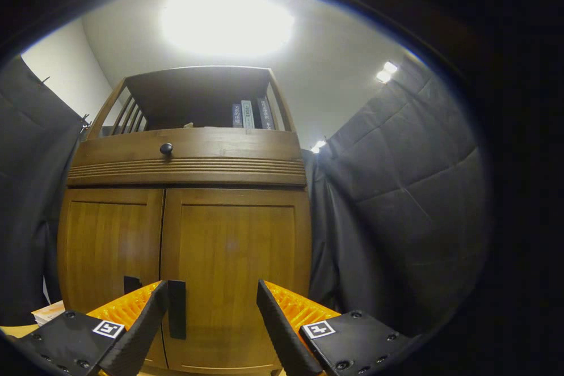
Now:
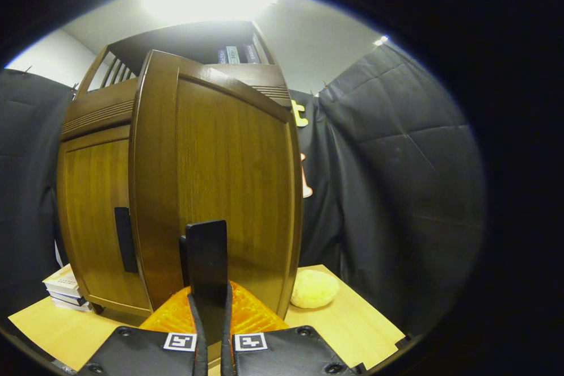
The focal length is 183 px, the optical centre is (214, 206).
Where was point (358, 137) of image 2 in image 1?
[355, 196]
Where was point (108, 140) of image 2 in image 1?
[119, 202]
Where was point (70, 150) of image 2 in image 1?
[77, 200]
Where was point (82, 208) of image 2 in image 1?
[84, 265]
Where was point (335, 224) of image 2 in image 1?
[330, 281]
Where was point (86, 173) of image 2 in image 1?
[92, 230]
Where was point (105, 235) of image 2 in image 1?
[107, 296]
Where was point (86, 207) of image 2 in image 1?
[89, 265]
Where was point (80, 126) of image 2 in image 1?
[90, 175]
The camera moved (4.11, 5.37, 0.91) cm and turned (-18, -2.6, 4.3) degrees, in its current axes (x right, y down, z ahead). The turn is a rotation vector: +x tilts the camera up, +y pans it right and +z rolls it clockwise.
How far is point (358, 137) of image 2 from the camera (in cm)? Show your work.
In image 1: (355, 196)
Lens distortion: too large to triangulate
Estimated depth ≈ 66.7 cm
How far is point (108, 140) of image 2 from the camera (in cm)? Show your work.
In image 1: (119, 202)
Lens distortion: too large to triangulate
Estimated depth ≈ 30.9 cm
